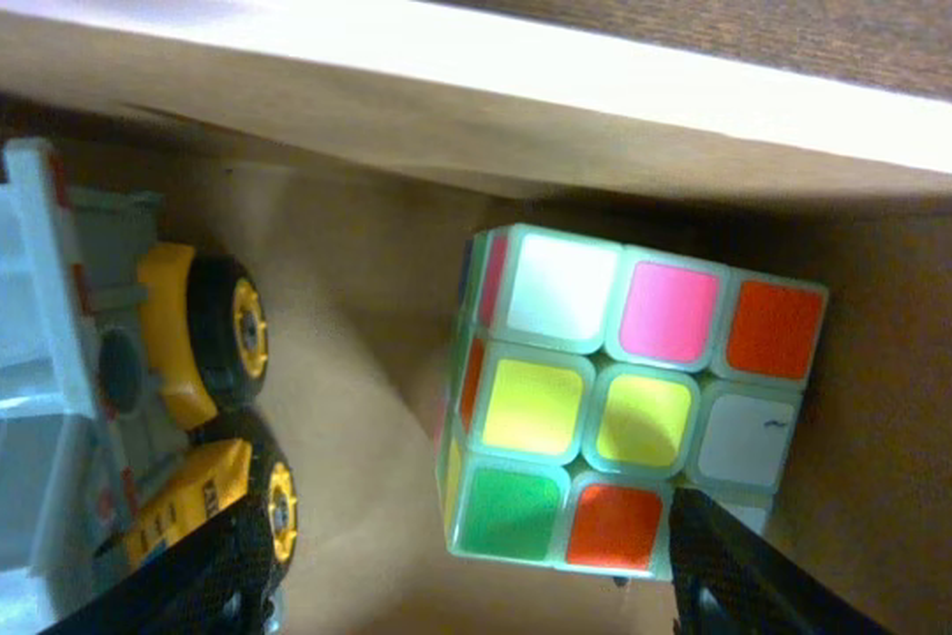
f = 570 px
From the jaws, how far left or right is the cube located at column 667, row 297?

It comes to 1.4 inches to the right.

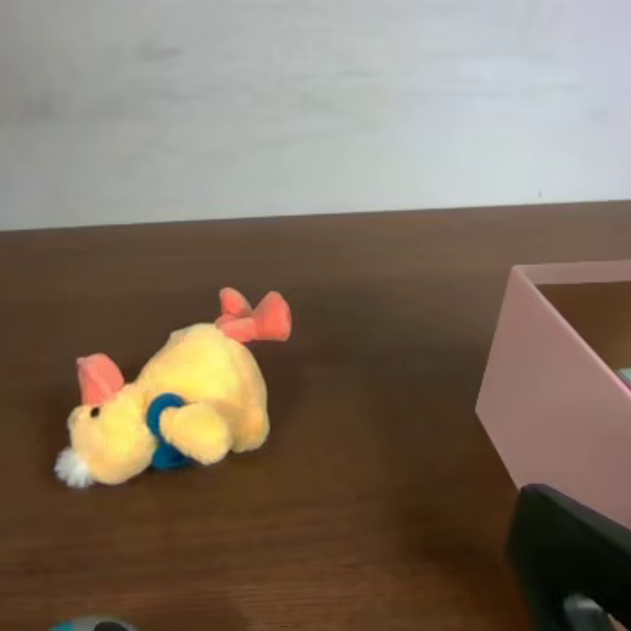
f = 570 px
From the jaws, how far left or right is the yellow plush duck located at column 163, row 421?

It comes to 1.7 inches to the left.

